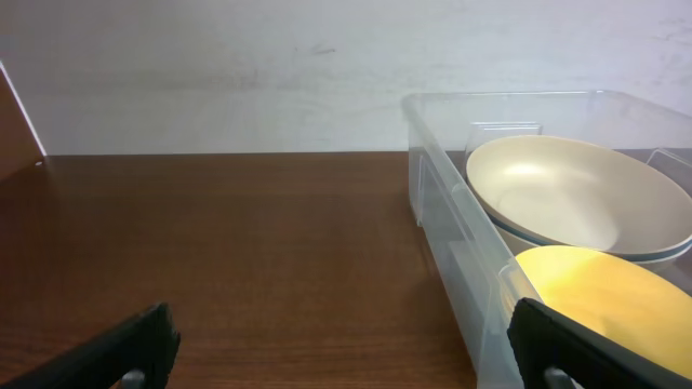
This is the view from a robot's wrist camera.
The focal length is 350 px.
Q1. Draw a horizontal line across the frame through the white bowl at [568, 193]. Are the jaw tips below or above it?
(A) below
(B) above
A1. A

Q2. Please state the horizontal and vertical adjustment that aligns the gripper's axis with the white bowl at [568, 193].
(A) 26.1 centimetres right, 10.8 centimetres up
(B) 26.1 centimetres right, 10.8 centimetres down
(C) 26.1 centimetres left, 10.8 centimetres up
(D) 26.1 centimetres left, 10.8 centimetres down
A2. B

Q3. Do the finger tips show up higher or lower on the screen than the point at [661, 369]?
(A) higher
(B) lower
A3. A

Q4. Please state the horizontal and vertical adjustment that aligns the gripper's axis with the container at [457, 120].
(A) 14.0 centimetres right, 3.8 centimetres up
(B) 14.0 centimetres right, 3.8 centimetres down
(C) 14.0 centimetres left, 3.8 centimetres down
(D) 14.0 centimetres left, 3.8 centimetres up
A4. B

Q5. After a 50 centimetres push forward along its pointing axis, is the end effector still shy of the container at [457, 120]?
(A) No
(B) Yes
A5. A

